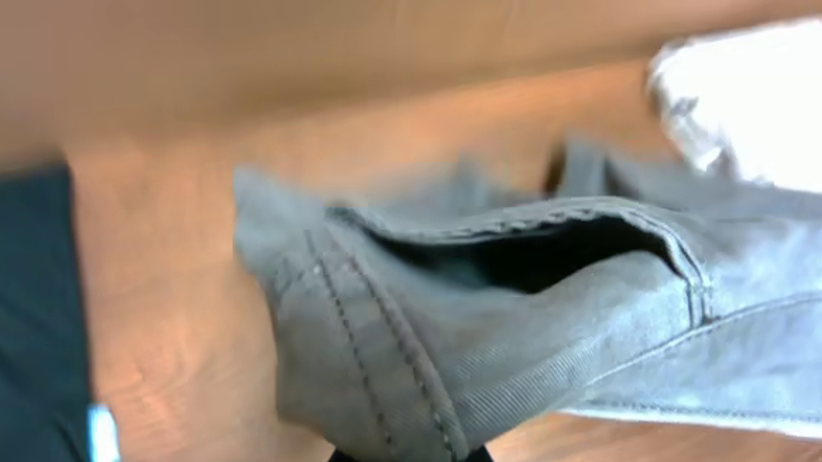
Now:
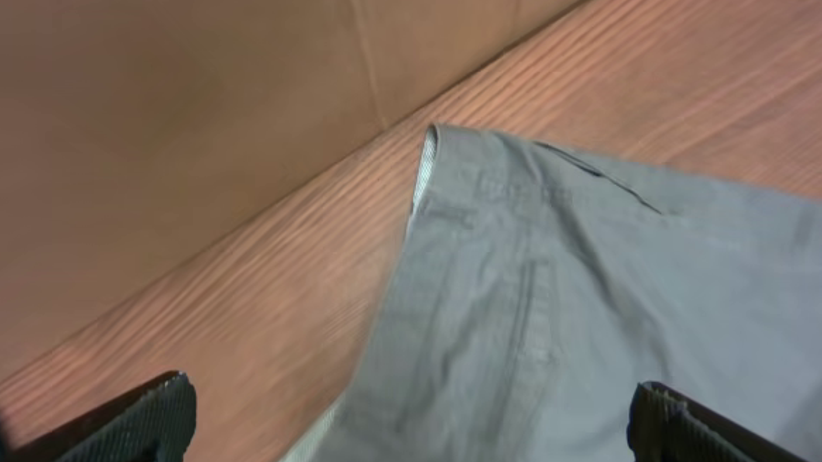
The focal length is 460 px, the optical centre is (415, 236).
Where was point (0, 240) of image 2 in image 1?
[170, 55]
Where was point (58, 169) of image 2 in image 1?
[222, 32]
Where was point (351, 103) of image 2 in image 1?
[375, 72]
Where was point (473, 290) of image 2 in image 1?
[403, 209]
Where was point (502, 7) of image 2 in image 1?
[481, 57]
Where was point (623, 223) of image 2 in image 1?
[505, 206]
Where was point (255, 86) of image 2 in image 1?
[333, 36]
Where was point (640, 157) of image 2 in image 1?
[530, 174]
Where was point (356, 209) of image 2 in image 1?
[351, 138]
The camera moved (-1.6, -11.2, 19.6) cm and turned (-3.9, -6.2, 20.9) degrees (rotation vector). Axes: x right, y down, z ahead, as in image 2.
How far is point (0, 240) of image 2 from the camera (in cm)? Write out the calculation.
Match in image 1: (170, 55)
Lens distortion: small
With the camera's turn undone = (170, 55) rotated by (3.9, 6.2, -20.9) degrees = (174, 118)
Disparity in x = 174 − 0 = 174 px
Pixels from centre = 174 − 415 = -241 px
Depth = (focal length × move right − pixels from centre × move ahead) ÷ disparity = (460 × (-1.6) − (-241) × 19.6) ÷ 174 = (-736 − (-4723.6)) ÷ 174 = 3987.6 ÷ 174 = 22.9 cm
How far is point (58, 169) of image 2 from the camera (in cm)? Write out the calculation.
Match in image 1: (222, 32)
Lens distortion: small
With the camera's turn undone = (222, 32) rotated by (3.9, 6.2, -20.9) degrees = (210, 78)
Disparity in x = 210 − 58 = 152 px
Pixels from centre = 210 − 415 = -205 px
Depth = (focal length × move right − pixels from centre × move ahead) ÷ disparity = (460 × (-1.6) − (-205) × 19.6) ÷ 152 = (-736 − (-4018)) ÷ 152 = 3282 ÷ 152 = 21.6 cm
